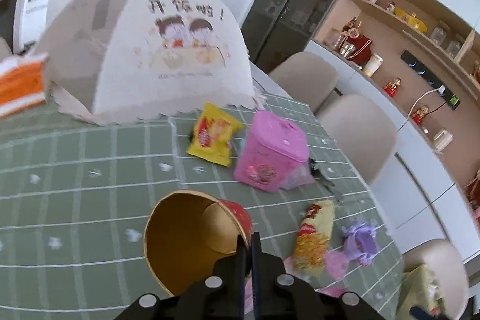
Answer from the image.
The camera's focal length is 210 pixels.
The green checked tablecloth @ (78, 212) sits 18.2 centimeters from the camera.
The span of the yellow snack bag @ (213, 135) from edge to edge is 6.4 centimeters.
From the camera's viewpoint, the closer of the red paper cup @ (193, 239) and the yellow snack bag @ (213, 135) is the red paper cup.
